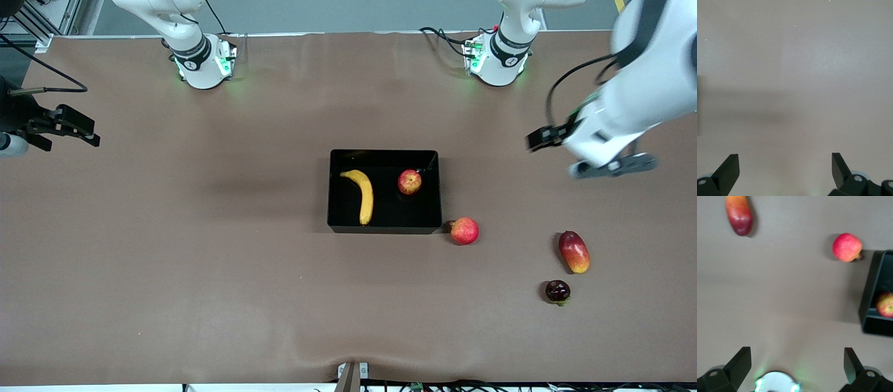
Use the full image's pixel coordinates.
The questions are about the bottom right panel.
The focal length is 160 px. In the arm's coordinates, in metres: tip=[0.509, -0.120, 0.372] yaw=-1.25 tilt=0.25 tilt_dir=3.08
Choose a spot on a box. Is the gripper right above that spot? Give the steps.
Box: pixel (867, 298)
Going straight down, the gripper lands at: (814, 277)
Offset right in the picture ~ 0.154 m
Offset up in the picture ~ -0.044 m
Picture right, in the arm's axes = (cos(yaw), sin(yaw)) = (cos(-1.25), sin(-1.25)) = (0.315, -0.949)
Picture up, in the arm's axes = (-sin(yaw), cos(yaw)) = (0.949, 0.315)
Move = offset right * picture right + offset up * picture up = 0.154 * (0.315, -0.949) + (-0.044) * (0.949, 0.315) = (0.007, -0.160) m
Goal = tip + move = (0.509, -0.120) + (0.007, -0.160) = (0.516, -0.280) m
Distance to move = sqrt(0.007**2 + (-0.160)**2) = 0.160 m
Lined up (within 0.02 m)? 0.160 >= 0.02, so no
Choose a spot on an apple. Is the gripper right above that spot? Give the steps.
Apple: pixel (888, 304)
Going straight down, the gripper lands at: (814, 277)
Offset right in the picture ~ 0.217 m
Offset up in the picture ~ -0.063 m
Picture right, in the arm's axes = (cos(yaw), sin(yaw)) = (cos(-1.25), sin(-1.25)) = (0.315, -0.949)
Picture up, in the arm's axes = (-sin(yaw), cos(yaw)) = (0.949, 0.315)
Move = offset right * picture right + offset up * picture up = 0.217 * (0.315, -0.949) + (-0.063) * (0.949, 0.315) = (0.009, -0.226) m
Goal = tip + move = (0.509, -0.120) + (0.009, -0.226) = (0.518, -0.346) m
Distance to move = sqrt(0.009**2 + (-0.226)**2) = 0.226 m
Lined up (within 0.02 m)? 0.226 >= 0.02, so no
